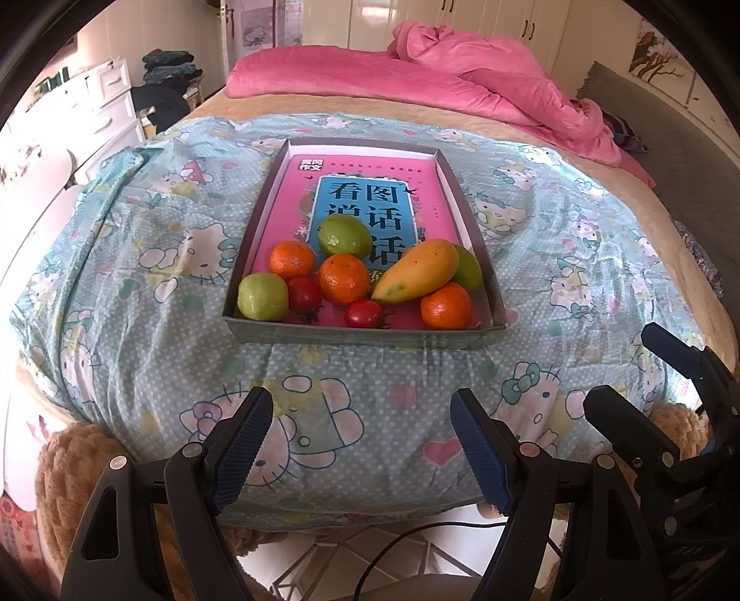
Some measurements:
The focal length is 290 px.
Q1. Looking at this photo, is the yellow mango or the spot at (553,126) farther from where the picture was taken? It may not be in the frame, in which case answer missing.
A1. The spot at (553,126).

Q2. Point to a shallow grey tray. It may not be in the frame, in which case answer missing.
A2. (366,332)

Q3. Work out how far the spot at (395,502) is from the camera's viewpoint.
A3. ~18.8 cm.

Q4. Find the blue cartoon-cat sheet. Give the pixel, then the depth in centimeters. It may not be in the frame, in which case answer missing.
A4. (139,278), 22.9 cm

